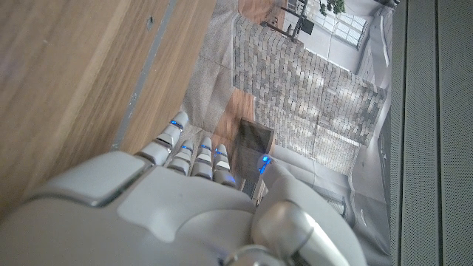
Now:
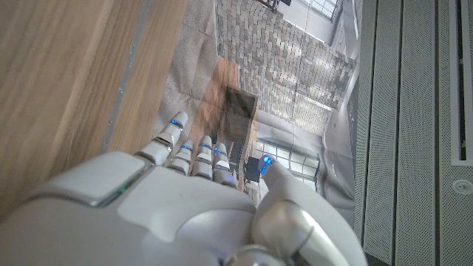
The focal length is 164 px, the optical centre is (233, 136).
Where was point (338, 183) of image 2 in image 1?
[369, 234]
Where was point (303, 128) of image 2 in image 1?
[325, 165]
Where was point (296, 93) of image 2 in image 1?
[318, 126]
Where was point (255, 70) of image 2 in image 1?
[272, 101]
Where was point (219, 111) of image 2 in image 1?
[231, 144]
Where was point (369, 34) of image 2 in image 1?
[398, 58]
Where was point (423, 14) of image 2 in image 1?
[465, 37]
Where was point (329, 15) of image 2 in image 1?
[355, 43]
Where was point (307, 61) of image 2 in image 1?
[330, 91]
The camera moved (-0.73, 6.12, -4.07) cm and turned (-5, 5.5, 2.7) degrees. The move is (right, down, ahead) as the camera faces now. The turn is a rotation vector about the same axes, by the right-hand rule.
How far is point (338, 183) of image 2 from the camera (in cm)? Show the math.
In image 1: (369, 234)
Lens distortion: small, but non-square pixels can throw off triangulation
Estimated depth ≈ 67.6 cm
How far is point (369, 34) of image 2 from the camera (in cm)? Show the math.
In image 1: (398, 58)
Lens distortion: small, but non-square pixels can throw off triangulation
Estimated depth ≈ 152.3 cm
